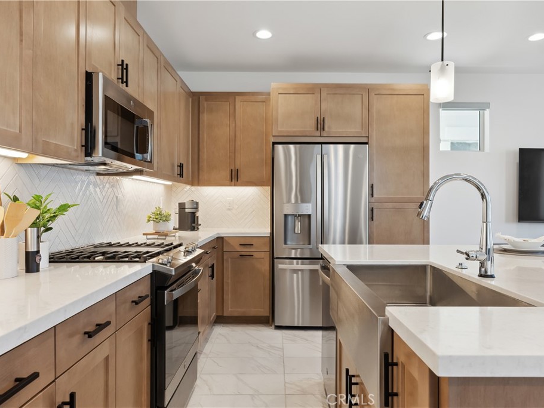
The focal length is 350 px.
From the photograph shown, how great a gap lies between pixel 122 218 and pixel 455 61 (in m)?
3.67

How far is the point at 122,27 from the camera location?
2088mm

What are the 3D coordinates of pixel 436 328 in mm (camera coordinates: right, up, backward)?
(332, -252, -721)

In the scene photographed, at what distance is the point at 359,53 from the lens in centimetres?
352

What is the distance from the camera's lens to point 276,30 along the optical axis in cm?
304

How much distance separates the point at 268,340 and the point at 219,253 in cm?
95

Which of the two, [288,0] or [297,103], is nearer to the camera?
[288,0]

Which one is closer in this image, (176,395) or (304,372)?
(176,395)

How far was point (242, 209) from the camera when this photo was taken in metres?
4.12

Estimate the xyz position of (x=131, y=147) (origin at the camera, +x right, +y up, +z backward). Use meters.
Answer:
(-0.84, 0.34, -2.09)

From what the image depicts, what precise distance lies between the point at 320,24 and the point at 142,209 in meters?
2.24

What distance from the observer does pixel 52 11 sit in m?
1.42

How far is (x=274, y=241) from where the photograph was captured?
3439mm

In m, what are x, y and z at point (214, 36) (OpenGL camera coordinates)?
(-0.52, 1.50, -3.16)

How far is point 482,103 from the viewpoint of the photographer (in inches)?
162

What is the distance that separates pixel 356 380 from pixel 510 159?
152 inches

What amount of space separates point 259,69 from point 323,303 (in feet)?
9.34

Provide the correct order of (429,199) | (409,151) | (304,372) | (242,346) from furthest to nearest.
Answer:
(409,151), (242,346), (304,372), (429,199)

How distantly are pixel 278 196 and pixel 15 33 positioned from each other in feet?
8.08

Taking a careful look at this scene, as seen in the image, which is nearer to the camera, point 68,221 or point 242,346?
point 68,221

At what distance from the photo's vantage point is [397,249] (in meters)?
2.15

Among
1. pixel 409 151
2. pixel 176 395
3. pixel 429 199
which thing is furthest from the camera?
pixel 409 151

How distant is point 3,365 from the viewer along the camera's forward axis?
757 mm
